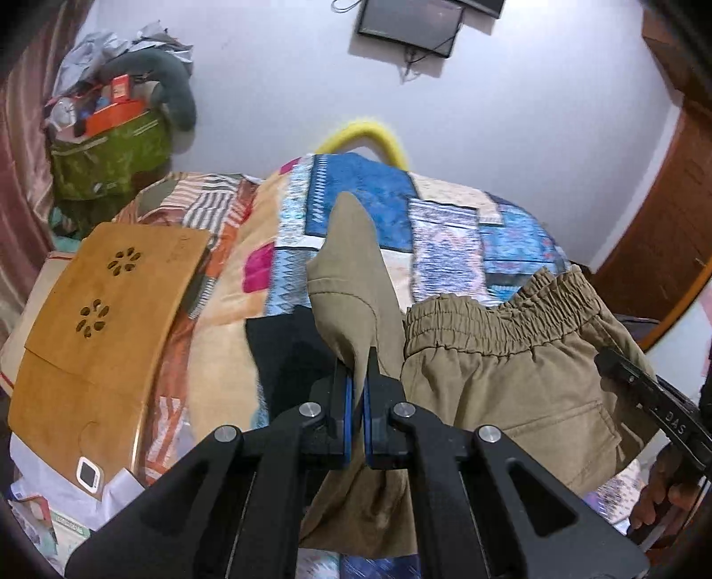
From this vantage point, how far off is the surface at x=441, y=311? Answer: 19.9 cm.
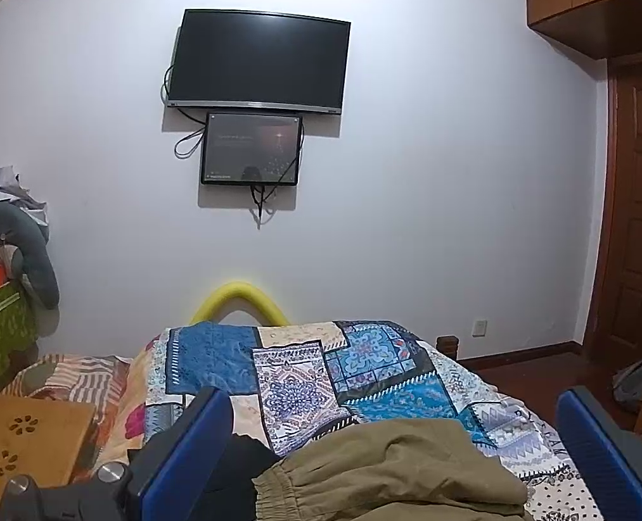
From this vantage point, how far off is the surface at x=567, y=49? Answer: 182.8 cm.
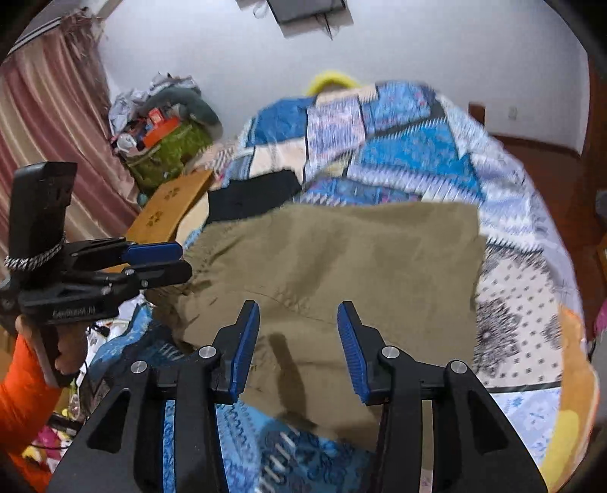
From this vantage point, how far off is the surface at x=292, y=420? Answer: 13.9 cm.
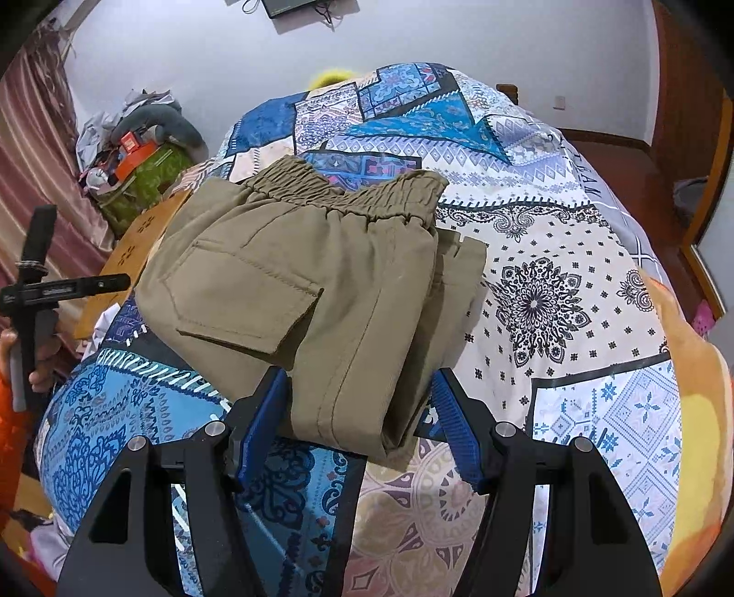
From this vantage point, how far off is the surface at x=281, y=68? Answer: 102.5 cm.
